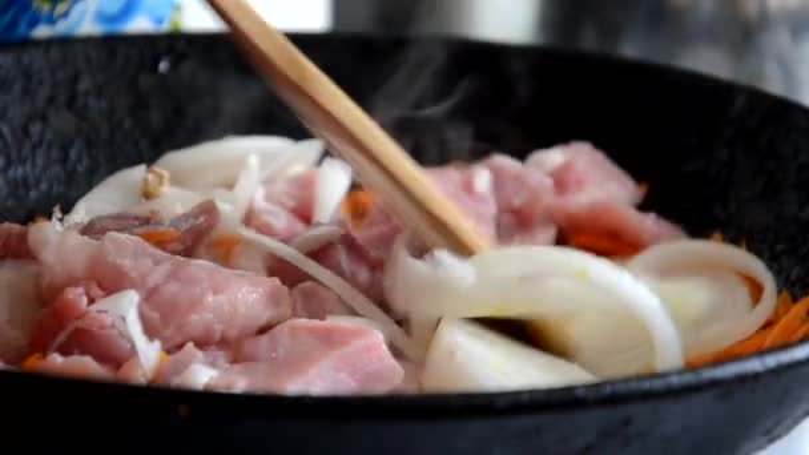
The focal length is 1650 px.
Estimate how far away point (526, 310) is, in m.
0.41
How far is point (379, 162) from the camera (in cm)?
42.8
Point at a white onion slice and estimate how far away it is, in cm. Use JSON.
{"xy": [532, 292], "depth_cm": 40.9}
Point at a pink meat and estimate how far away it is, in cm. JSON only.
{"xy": [164, 288], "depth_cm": 39.9}
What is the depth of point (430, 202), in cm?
43.0
